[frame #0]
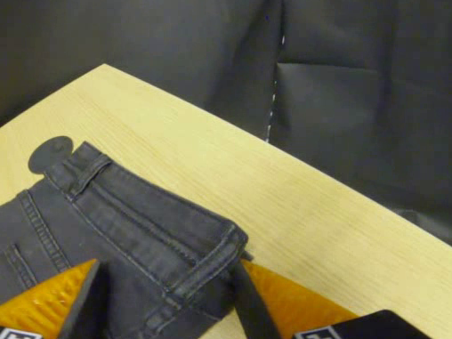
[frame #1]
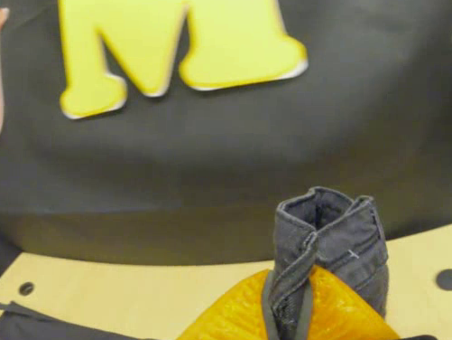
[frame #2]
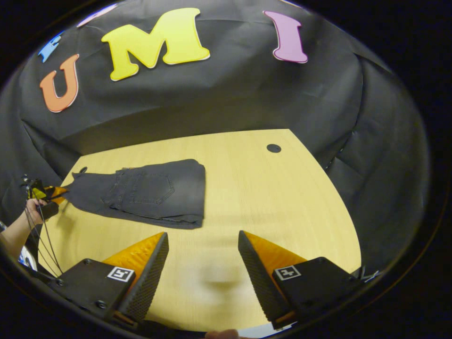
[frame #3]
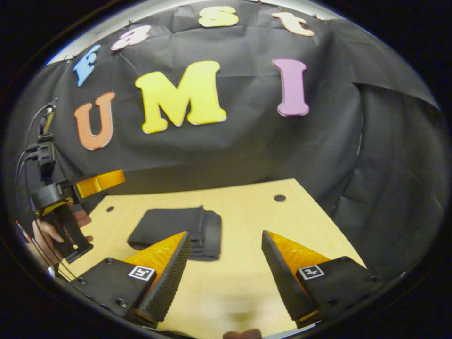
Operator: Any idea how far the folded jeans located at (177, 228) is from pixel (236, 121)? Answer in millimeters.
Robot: About 430 millimeters, straight-line.
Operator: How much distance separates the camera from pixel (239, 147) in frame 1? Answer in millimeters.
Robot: I'd estimate 323 millimeters.
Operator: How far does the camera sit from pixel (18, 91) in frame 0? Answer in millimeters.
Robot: Around 284 millimeters.
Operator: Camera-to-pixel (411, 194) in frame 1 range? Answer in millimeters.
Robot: The camera is 334 millimeters from pixel (411, 194) in frame 1.
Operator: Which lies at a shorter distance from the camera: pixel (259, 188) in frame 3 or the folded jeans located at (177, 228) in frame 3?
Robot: The folded jeans located at (177, 228) in frame 3, I think.
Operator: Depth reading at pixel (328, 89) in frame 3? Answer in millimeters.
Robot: Maybe 424 millimeters.
